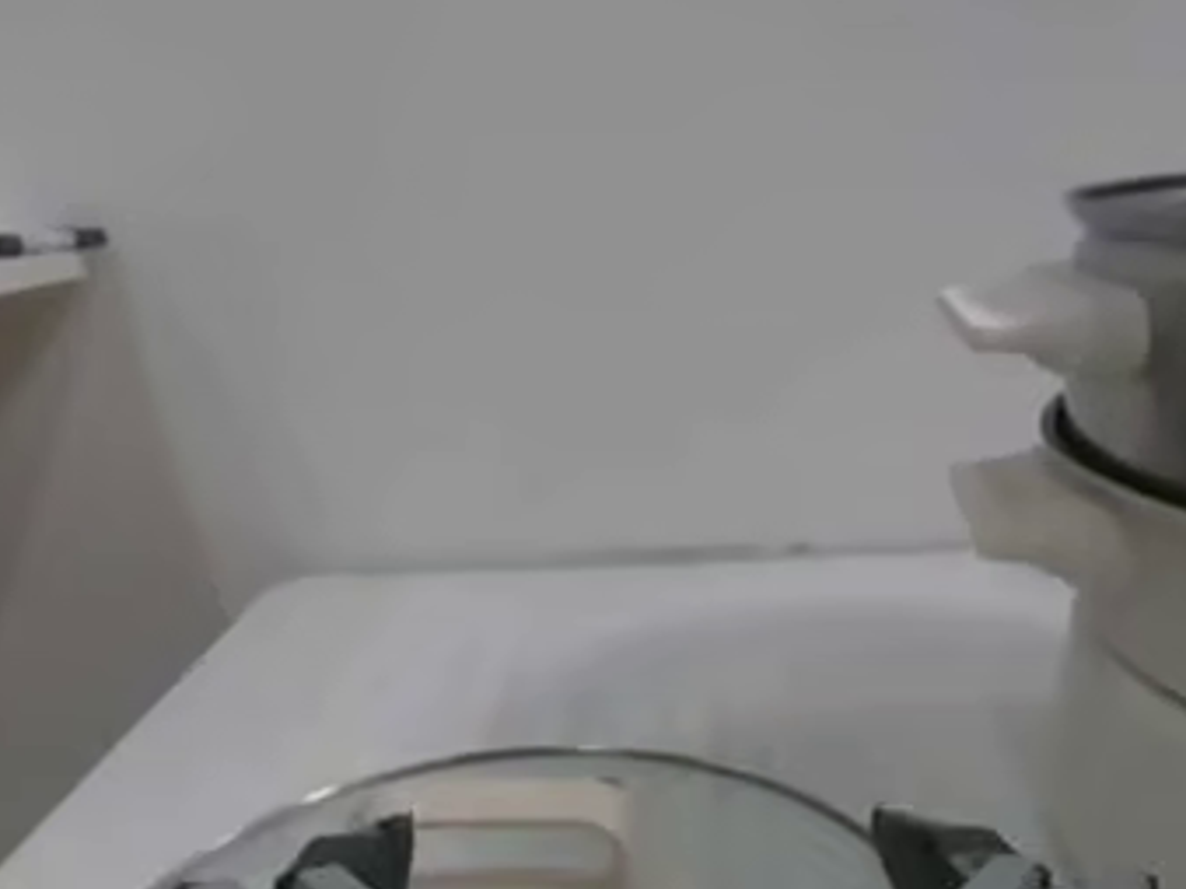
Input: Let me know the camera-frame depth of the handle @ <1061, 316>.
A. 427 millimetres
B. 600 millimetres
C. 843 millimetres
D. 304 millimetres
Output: D
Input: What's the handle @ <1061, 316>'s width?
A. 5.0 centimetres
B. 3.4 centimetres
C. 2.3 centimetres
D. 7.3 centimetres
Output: A
